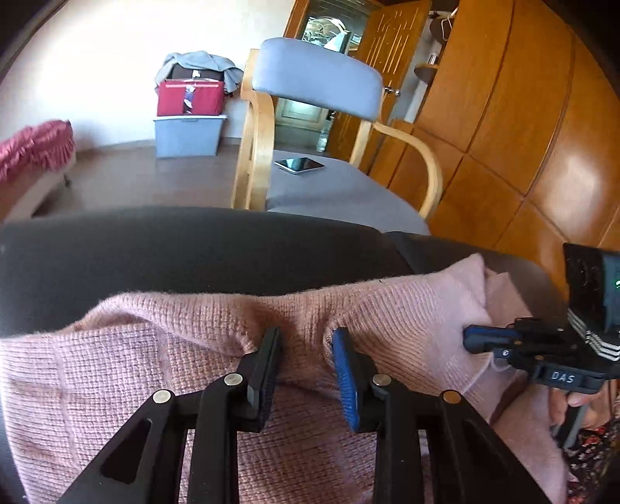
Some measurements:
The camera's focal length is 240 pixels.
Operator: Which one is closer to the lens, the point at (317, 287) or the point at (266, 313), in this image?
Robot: the point at (266, 313)
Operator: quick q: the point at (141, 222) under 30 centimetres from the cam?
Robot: yep
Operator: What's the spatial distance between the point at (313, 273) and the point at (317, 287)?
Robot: about 1.6 centimetres
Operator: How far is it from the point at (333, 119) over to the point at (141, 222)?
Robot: about 304.3 centimetres
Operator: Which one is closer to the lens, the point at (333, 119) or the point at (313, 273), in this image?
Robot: the point at (313, 273)
